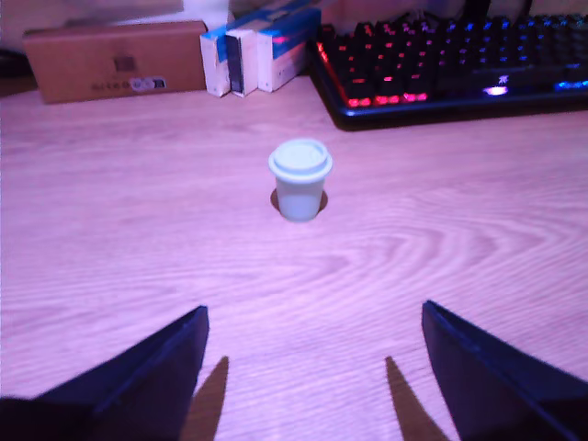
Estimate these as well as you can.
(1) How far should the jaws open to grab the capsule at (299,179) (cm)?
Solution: I'd put it at 3.1 cm.
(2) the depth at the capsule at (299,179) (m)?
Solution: The capsule at (299,179) sits about 0.225 m away.
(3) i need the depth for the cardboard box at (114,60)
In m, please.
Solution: 0.351 m.
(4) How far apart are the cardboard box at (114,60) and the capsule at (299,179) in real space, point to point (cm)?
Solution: My estimate is 22.9 cm.
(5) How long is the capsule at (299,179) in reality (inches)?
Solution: Around 1.9 in long.
